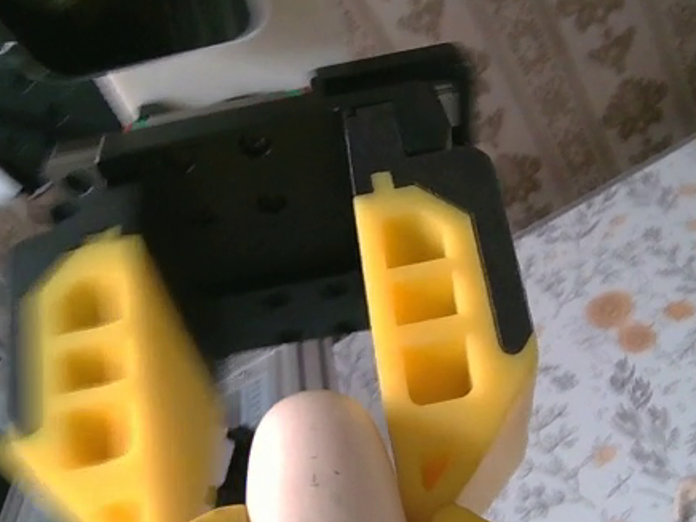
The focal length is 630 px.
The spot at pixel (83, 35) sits 10.3 cm from the camera.
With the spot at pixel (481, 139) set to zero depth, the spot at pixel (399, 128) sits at -55.7 cm.
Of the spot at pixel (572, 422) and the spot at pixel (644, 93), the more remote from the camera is the spot at pixel (644, 93).
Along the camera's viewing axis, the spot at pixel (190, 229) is 14.2 cm out.
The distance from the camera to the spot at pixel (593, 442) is 46.1 cm.
